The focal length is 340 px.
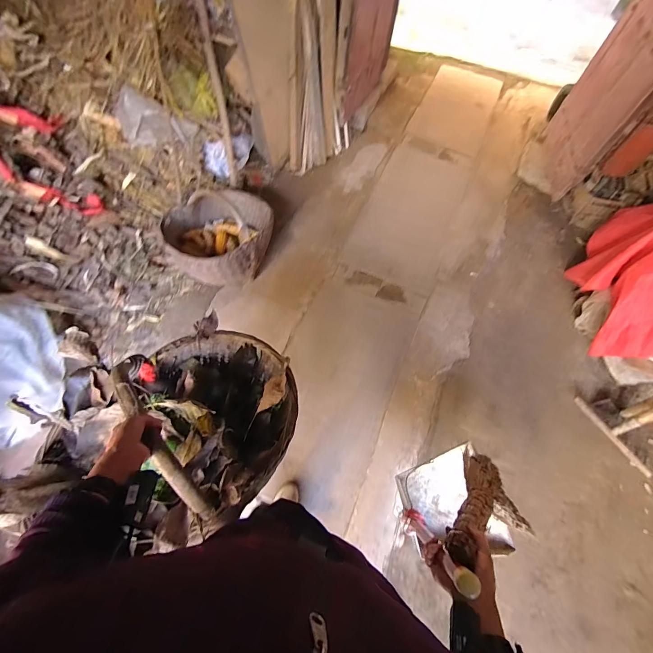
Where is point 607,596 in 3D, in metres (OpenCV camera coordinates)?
(0.904, 0.869, 1.086)

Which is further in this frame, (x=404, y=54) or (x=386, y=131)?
(x=404, y=54)

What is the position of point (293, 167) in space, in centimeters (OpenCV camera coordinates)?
(-17.5, -85.5, 181.0)

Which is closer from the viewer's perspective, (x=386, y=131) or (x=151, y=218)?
(x=151, y=218)

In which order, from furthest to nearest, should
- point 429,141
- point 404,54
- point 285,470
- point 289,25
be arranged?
point 404,54 > point 429,141 > point 289,25 > point 285,470

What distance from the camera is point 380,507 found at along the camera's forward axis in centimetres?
115.9

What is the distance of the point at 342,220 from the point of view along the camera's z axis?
1673 mm

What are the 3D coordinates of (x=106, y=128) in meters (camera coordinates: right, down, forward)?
(-0.953, -0.860, 1.464)

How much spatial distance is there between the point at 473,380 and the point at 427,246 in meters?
0.668

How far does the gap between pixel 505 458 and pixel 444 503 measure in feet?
1.672

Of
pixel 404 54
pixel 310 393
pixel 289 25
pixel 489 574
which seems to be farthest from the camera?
pixel 404 54

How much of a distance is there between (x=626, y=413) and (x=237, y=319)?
5.324 feet

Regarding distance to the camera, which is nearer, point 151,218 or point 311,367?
point 311,367

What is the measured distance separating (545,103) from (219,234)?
2099mm

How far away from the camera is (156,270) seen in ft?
4.812

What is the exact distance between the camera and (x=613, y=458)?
1254mm

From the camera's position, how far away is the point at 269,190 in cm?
176.6

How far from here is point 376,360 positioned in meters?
1.374

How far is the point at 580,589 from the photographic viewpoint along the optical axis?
1.085 metres

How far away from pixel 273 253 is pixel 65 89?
1052mm

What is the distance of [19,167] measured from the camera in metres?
1.282

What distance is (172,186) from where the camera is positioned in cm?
161.1

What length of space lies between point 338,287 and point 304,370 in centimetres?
41.8
